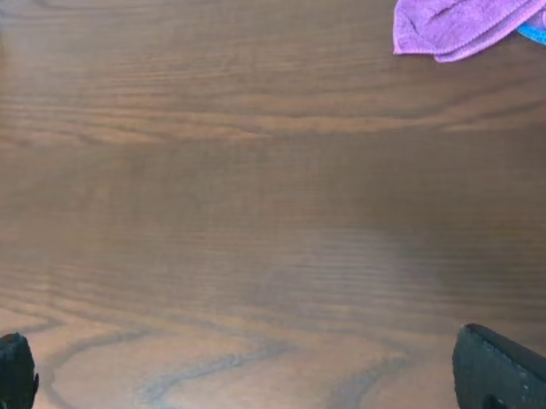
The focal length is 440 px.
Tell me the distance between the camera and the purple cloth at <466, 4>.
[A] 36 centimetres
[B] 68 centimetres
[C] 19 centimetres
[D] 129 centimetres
[A]
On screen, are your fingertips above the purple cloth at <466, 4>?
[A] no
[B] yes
[A]
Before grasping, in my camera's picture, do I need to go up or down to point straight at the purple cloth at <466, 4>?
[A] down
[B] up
[B]
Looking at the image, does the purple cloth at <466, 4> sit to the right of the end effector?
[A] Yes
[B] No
[A]
